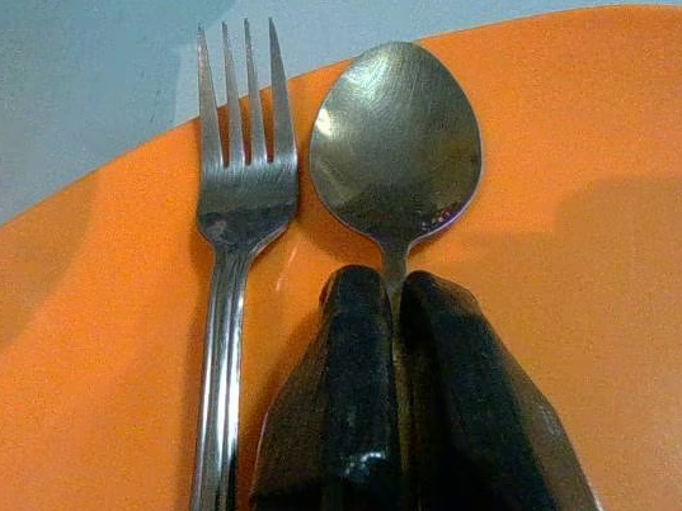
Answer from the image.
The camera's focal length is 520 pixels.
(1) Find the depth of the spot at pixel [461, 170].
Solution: 114 millimetres or so.
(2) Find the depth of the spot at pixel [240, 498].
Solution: 91 millimetres or so.
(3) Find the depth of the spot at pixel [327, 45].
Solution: 158 millimetres or so.
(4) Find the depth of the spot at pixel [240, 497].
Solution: 91 millimetres or so.
